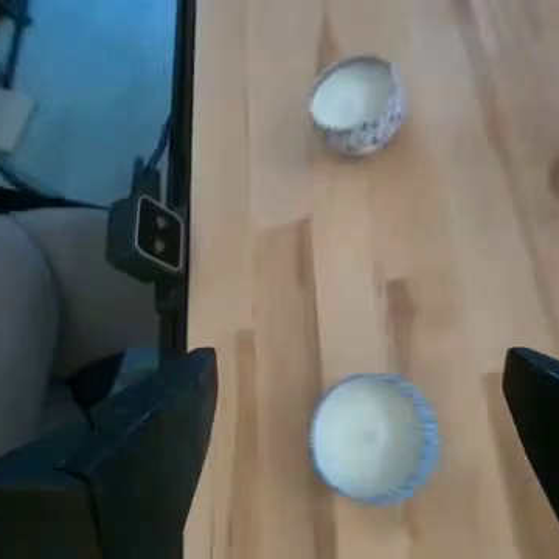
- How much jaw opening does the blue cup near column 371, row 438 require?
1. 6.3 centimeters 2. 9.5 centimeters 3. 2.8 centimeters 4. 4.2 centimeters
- 1
